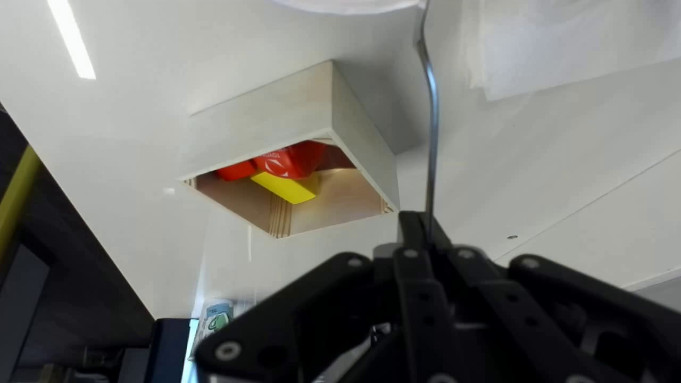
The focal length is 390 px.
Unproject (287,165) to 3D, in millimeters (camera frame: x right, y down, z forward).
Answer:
(-41, -20, 283)

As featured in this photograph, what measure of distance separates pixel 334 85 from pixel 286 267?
1.457ft

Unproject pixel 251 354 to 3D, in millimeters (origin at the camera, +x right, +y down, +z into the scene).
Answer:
(-20, 35, 84)

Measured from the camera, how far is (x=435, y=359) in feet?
0.243

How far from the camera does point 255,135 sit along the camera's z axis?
26.8cm

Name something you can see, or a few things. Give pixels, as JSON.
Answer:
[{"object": "thin metal handle", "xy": [434, 117]}]

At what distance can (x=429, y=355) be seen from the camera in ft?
0.248

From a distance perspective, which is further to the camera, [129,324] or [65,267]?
[129,324]

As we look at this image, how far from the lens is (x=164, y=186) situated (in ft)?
1.360

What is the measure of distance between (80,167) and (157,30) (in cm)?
20.6

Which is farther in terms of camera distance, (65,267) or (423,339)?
(65,267)

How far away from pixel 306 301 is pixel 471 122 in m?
0.278

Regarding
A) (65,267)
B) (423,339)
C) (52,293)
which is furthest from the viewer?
(52,293)

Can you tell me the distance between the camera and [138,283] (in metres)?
0.702

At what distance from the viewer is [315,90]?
262mm

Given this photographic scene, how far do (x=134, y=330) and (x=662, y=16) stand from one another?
587.6cm

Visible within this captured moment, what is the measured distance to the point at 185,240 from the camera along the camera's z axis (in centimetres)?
54.4

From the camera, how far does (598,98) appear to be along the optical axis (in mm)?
316
